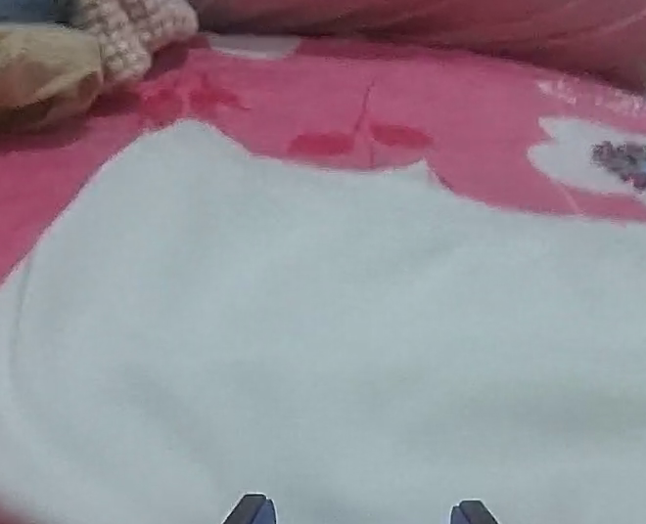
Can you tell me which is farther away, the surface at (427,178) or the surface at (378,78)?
the surface at (378,78)

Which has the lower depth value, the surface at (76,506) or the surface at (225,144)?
the surface at (76,506)

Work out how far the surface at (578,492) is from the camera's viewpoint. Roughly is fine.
18 centimetres

